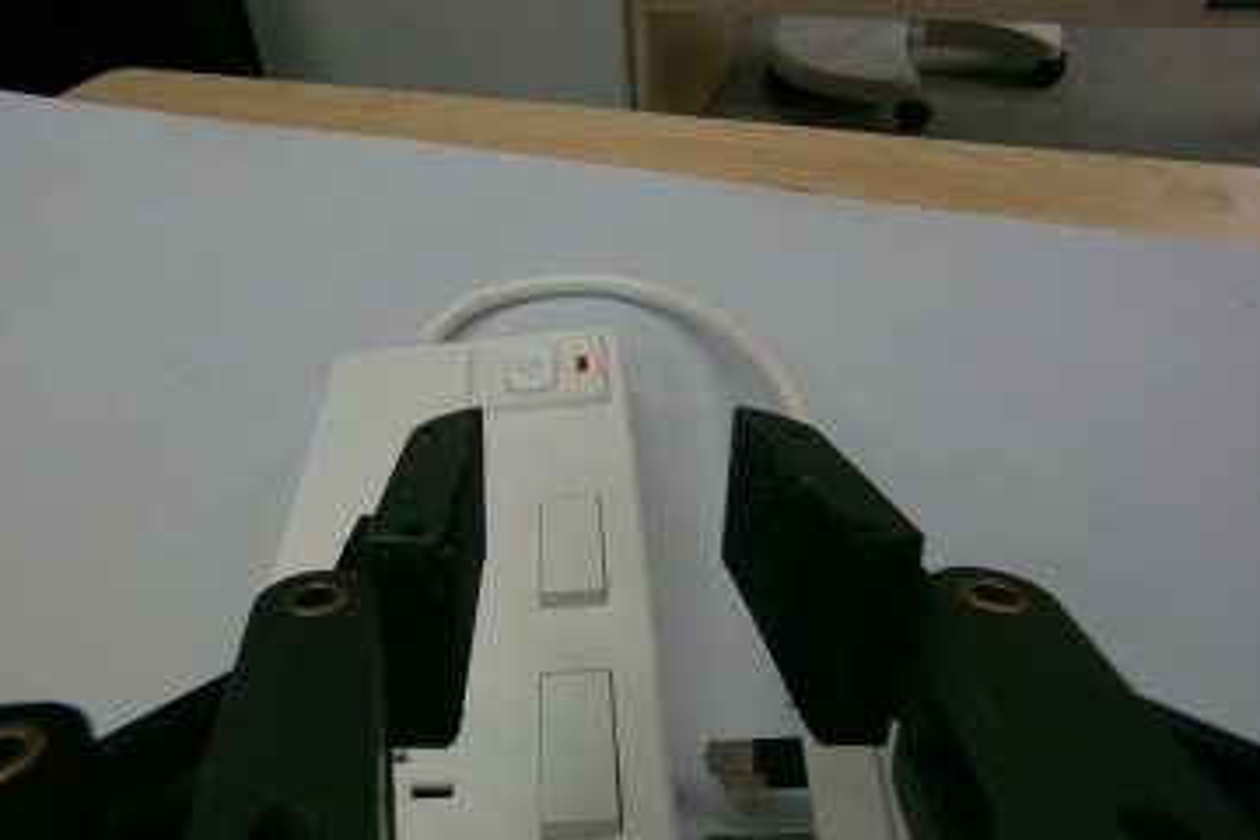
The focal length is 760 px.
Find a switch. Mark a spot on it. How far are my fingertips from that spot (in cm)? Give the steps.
Where the fingertips would meet: pixel (601, 463), depth: about 11.2 cm
Switch: pixel (575, 715), depth: about 14.0 cm
Ahead = object depth - fingertip depth = 14.0 - 11.2 = 2.8 cm
Right of the fingertips: about -0.2 cm
Down from the fingertips: about 4.8 cm
Total distance = sqrt(ahead^2 + right^2 + down^2) = sqrt(2.8^2 + (-0.2)^2 + 4.8^2) = 5.6 cm
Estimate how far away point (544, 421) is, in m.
0.195
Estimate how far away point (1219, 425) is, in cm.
19.6
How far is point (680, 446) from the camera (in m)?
0.216
